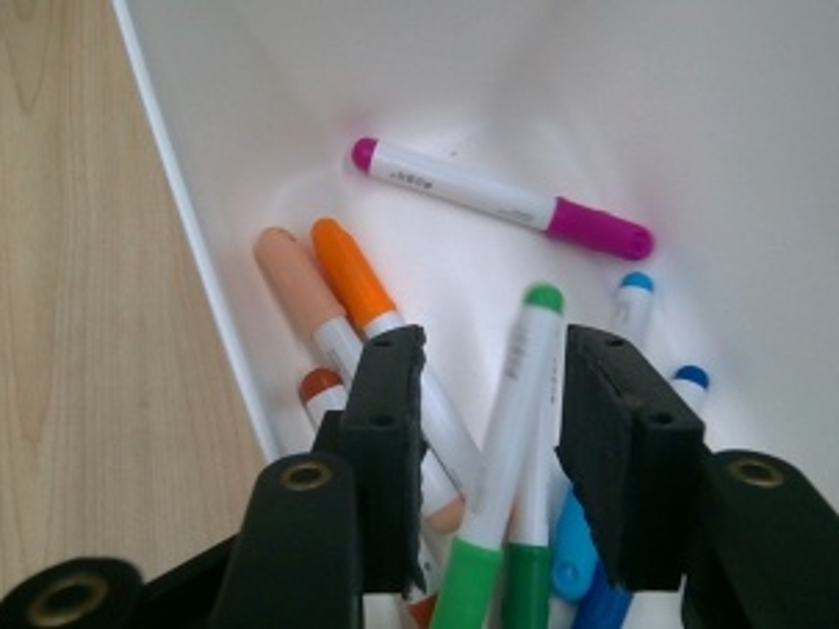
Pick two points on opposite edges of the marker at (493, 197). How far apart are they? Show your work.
Real span ≈ 13.6 cm
Opposite edges: (351, 152), (652, 248)
Apparent span = √((652 − 351)² + (248 − 152)²) = 316 px
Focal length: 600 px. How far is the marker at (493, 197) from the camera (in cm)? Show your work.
Depth = focal length × real span ÷ apparent span = 600 × 13.6 ÷ 316 = 25.8 cm
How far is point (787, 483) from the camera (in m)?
0.07
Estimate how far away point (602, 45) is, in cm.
24.3
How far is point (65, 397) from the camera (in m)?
0.22
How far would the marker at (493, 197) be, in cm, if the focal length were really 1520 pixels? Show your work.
Depth = focal length × real span ÷ apparent span = 1520 × 13.6 ÷ 316 = 65.4 cm
